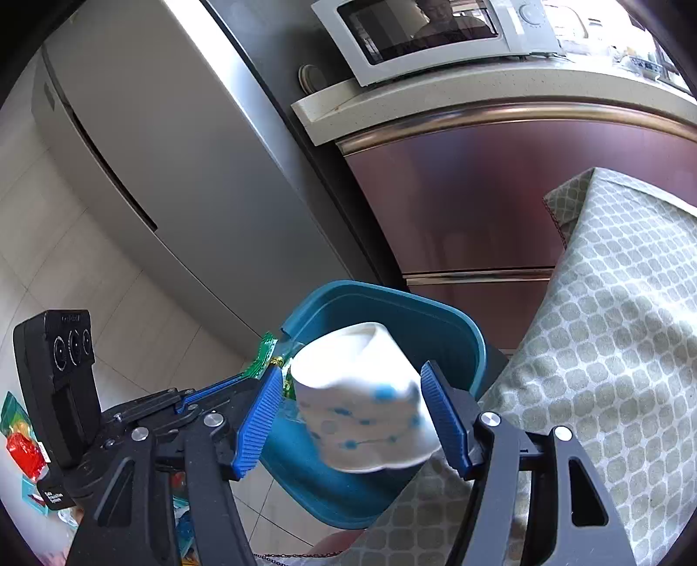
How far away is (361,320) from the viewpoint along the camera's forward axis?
0.299m

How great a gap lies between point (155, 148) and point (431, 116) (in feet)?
1.604

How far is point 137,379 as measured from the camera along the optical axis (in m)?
0.882

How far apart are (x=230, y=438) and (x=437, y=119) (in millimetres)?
403

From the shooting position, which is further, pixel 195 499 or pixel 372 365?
pixel 372 365

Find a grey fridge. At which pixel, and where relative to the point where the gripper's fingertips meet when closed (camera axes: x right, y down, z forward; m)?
(174, 152), offset (-0.318, -0.306, 0.219)

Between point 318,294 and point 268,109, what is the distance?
29.8 cm

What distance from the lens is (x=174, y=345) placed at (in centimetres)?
104.4

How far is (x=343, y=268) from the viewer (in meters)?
0.489

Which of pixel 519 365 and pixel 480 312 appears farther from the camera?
pixel 480 312

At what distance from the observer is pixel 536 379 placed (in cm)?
9.3

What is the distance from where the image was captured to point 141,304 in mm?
918

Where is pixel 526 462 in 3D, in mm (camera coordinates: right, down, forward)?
(56, 51, 60)

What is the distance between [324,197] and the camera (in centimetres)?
43.4

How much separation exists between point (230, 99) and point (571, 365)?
435 mm

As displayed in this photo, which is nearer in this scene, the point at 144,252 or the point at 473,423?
the point at 473,423

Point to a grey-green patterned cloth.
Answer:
(609, 349)

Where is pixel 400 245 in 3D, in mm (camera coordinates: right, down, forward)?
(101, -113, 525)

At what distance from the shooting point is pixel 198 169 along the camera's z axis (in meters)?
0.373
